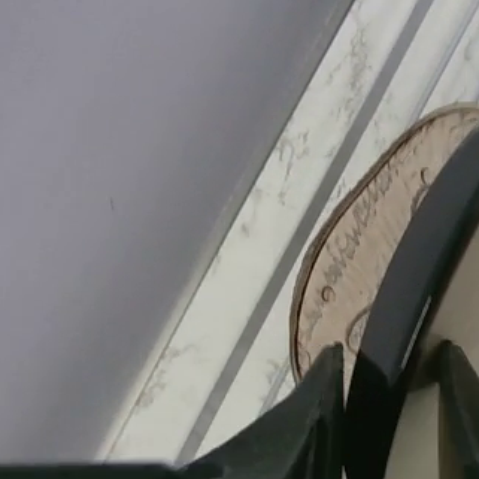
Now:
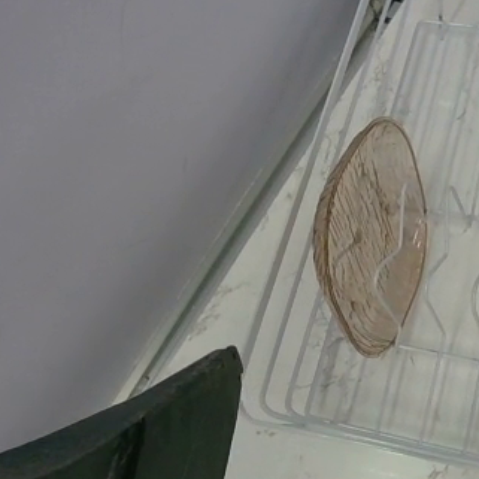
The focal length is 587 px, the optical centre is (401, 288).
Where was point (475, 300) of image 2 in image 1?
hidden
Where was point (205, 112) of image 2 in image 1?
[120, 139]
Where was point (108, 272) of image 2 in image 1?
[31, 345]
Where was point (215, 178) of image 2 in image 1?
[165, 209]
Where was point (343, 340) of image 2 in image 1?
hidden
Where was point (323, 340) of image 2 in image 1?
hidden
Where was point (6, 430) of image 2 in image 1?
out of view
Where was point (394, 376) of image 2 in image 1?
out of view
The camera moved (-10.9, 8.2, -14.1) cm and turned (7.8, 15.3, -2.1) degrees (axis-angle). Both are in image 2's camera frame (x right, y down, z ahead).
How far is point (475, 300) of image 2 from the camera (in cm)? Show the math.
Same point in image 1: hidden, so can't triangulate
Estimated depth ≈ 44.1 cm
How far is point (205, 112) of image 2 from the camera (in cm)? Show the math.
Same point in image 1: (120, 139)
Lens distortion: small
Without the rotation = (120, 139) rotated by (-7.8, -15.3, 2.1) degrees = (-89, 188)
Disparity in x = -89 − 205 = -294 px
Pixels from centre = -89 − 401 = -490 px
Depth = (focal length × move right − pixels from centre × move ahead) / disparity = (587 × (-10.9) − (-490) × (-14.1)) / (-294) = (-6398.3 − 6909) / (-294) = -13307.3 / (-294) = 45.3 cm
